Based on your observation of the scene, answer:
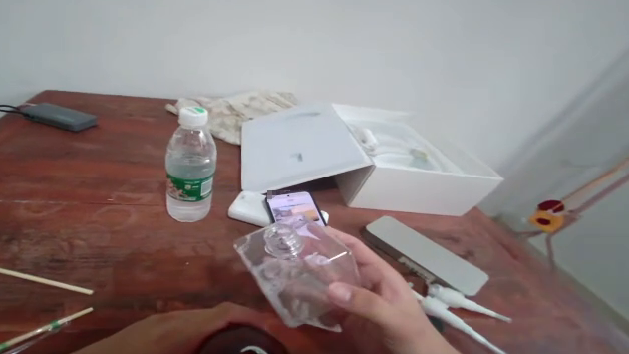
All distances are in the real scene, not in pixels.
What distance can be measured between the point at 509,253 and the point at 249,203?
1.396ft

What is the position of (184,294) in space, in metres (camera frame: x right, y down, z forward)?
(-0.153, 0.182, 0.343)

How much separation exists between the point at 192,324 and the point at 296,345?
5.94 inches

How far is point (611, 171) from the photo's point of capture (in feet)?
3.925

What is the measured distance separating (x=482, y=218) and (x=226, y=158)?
510 mm

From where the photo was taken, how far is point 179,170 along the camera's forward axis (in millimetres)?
361

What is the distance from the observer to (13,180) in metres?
0.399

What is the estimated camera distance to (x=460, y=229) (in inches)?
23.84

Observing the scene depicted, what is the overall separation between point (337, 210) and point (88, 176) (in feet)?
1.409

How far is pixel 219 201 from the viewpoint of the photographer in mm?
497

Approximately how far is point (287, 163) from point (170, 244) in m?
0.253

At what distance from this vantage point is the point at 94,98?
0.705 metres

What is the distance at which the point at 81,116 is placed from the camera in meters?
0.591

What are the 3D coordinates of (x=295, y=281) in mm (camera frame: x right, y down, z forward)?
(-18, 114, 259)

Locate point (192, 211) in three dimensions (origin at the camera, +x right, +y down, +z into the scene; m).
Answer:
(-0.182, 0.068, 0.434)

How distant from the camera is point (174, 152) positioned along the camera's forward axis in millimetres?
344

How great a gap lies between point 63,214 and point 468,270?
0.566 m

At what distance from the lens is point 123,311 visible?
0.299 metres
